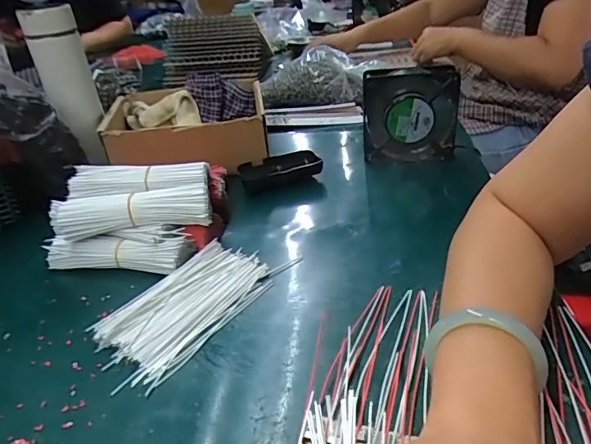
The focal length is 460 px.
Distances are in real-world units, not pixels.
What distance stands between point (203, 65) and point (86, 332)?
0.913 m

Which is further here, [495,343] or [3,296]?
[3,296]

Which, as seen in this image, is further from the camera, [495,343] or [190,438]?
[190,438]

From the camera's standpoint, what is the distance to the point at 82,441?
30.2 centimetres

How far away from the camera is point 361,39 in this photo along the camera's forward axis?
46.01 inches

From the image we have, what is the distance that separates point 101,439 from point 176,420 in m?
0.048

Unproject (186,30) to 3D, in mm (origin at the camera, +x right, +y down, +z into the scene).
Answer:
(-290, -507, 1222)

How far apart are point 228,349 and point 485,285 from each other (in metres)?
0.200

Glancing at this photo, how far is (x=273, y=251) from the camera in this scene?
1.550 feet

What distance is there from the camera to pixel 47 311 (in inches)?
16.44

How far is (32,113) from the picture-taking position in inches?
20.54

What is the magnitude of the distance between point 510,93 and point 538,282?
0.858m

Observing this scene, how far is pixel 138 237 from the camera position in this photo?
17.89 inches

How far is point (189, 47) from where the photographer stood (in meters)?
1.140

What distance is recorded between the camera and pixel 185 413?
314 mm

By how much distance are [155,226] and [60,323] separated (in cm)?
11.9

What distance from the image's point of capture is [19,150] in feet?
1.737

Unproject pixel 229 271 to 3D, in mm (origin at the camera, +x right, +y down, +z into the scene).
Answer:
(-63, 47, 438)

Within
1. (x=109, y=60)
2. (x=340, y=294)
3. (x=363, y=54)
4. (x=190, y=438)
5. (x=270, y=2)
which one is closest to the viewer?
(x=190, y=438)

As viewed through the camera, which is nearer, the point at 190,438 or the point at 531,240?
the point at 190,438

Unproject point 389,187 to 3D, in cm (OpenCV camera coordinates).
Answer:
(12.8, -4.8, 62.9)

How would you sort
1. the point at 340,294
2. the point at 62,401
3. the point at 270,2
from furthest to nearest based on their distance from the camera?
the point at 270,2 > the point at 340,294 > the point at 62,401

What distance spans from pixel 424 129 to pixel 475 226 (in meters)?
0.269
